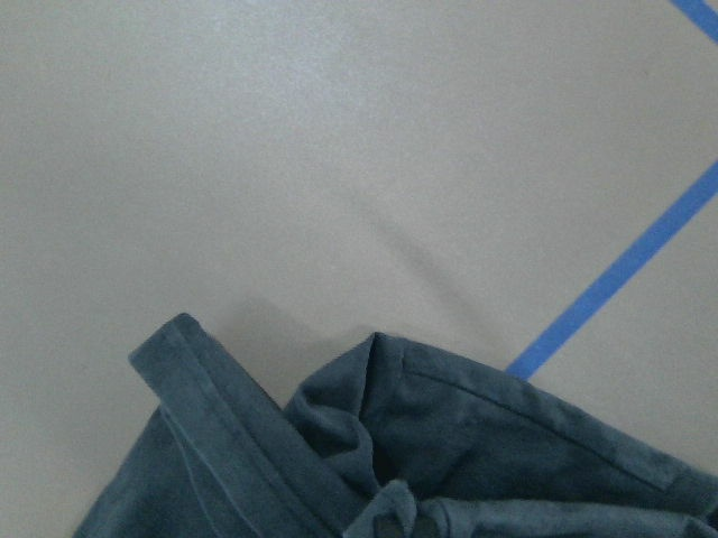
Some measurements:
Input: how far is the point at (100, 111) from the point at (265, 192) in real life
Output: 8.7 centimeters
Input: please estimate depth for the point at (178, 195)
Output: 23.8 centimeters
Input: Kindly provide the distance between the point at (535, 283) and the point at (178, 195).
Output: 16.5 centimeters
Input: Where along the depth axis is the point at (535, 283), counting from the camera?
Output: 22.6 centimeters
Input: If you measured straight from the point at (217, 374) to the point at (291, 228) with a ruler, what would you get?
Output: 7.1 centimeters
